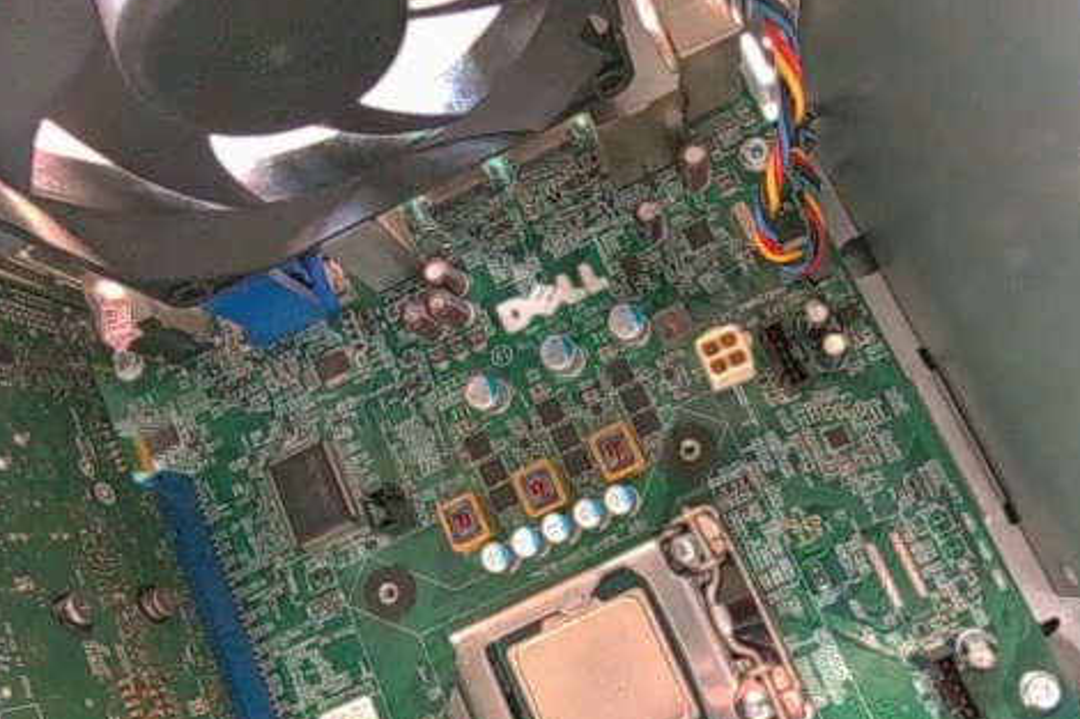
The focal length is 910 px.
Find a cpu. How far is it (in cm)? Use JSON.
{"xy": [605, 687], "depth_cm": 19.5}
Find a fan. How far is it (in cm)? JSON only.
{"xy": [244, 35], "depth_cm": 11.5}
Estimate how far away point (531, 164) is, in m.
0.221
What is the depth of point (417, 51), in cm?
15.6
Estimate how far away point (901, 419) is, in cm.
20.2
